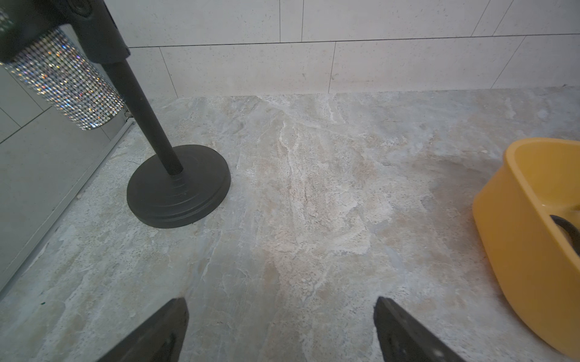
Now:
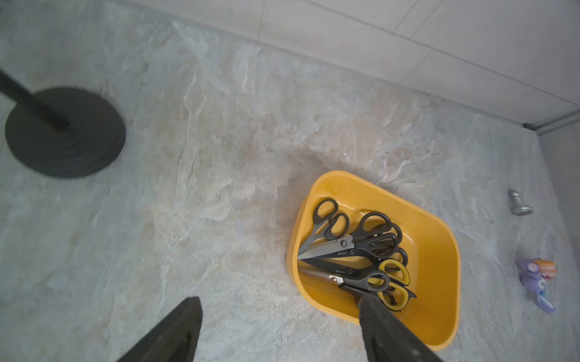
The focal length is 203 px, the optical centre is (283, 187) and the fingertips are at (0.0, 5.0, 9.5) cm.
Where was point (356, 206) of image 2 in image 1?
[561, 203]
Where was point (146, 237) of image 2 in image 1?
[269, 286]
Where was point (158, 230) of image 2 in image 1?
[284, 276]
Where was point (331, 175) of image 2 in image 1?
[525, 142]
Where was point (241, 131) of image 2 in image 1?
[346, 153]
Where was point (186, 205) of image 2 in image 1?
[312, 238]
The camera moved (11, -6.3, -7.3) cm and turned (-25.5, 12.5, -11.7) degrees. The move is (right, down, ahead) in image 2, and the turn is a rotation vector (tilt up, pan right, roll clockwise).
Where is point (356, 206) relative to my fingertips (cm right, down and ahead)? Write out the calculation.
Same point in image 1: (561, 203)
Lens distortion: small
With the camera's turn undone = (561, 203) rotated by (25.5, -12.5, 11.7) degrees = (465, 159)
Disparity in x = 465 - 356 = 109 px
Pixels from centre = 465 - 283 = 182 px
Depth = (focal length * move right - pixels from centre * move ahead) / disparity = (203 * 11 - 182 * (-7.3)) / 109 = (2233 - (-1328.6)) / 109 = 3561.6 / 109 = 32.7 cm
Right of the camera ~ 11.8 cm
Down from the camera ~ 2.8 cm
Offset = (right, down, depth) - fingertips = (11.8, 2.8, 32.7) - (0.0, 5.0, 9.5) = (11.8, -2.2, 23.2) cm
Would the fingertips close on that exact spot? no
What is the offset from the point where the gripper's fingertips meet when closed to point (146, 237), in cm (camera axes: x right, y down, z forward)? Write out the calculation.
Same point in image 1: (269, 286)
Lens distortion: small
With the camera's turn undone = (269, 286) rotated by (25.5, -12.5, 11.7) degrees = (216, 182)
Disparity in x = 216 - 146 = 70 px
Pixels from centre = 216 - 283 = -67 px
Depth = (focal length * move right - pixels from centre * move ahead) / disparity = (203 * 11 - (-67) * (-7.3)) / 70 = (2233 - 489.1) / 70 = 1743.9 / 70 = 24.9 cm
Right of the camera ~ -16.8 cm
Down from the camera ~ 5.6 cm
Offset = (right, down, depth) - fingertips = (-16.8, 5.6, 24.9) - (0.0, 5.0, 9.5) = (-16.8, 0.6, 15.4) cm
Would the fingertips close on that exact spot? no
